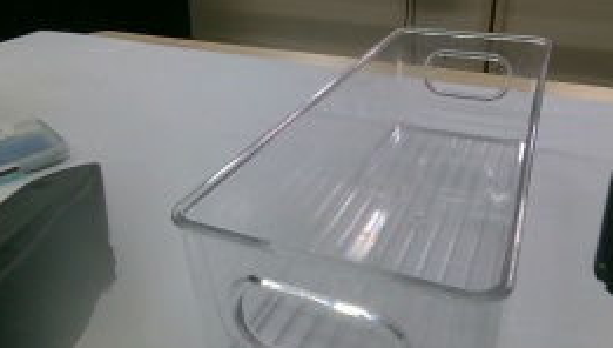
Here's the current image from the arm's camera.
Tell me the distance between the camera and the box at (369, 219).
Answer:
0.280m.
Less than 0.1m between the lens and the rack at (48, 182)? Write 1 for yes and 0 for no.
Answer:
Rack not visible.
